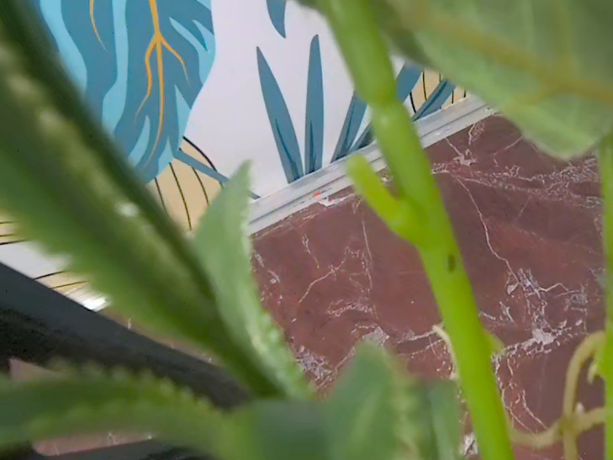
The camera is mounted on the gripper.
### Estimate the camera's range to the surface at [16, 304]. [metres]
0.139 m.

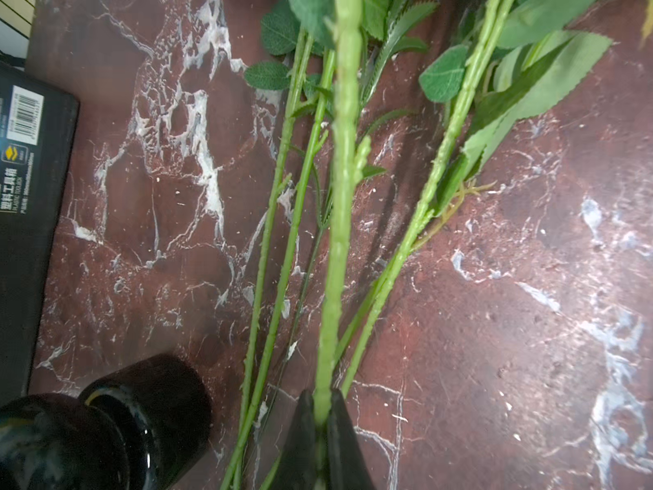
### Estimate the camera's range to the surface at [518, 20]. [metres]
0.110 m.

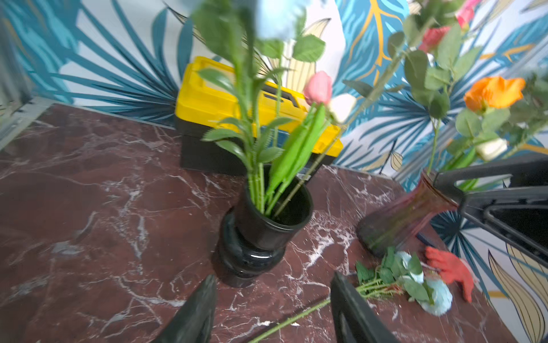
### Estimate the camera's range to the surface at [348, 186]. [metres]
0.653 m.

